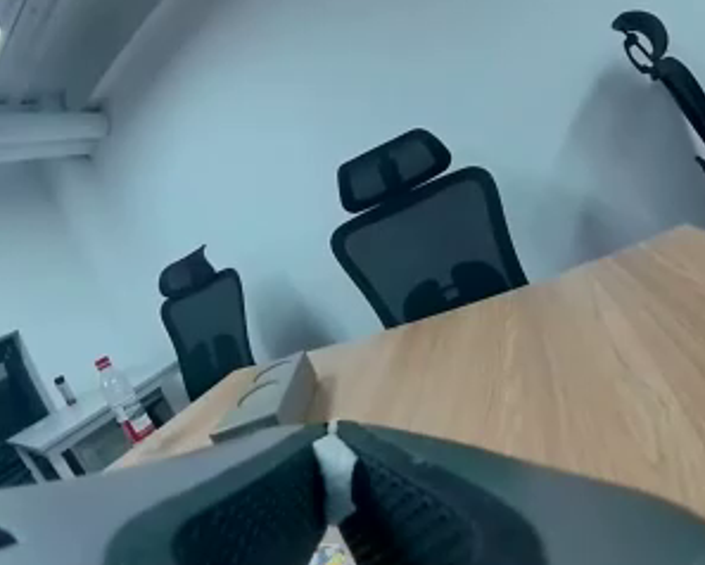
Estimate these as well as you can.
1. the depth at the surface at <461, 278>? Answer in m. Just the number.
1.051
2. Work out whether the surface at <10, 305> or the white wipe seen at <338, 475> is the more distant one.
surface at <10, 305>
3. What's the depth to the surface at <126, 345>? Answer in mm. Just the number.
2558
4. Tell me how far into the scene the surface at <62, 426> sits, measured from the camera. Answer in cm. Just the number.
144.8
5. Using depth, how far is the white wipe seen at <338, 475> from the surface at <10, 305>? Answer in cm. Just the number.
299.9
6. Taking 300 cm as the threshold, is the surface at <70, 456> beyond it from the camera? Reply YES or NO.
NO
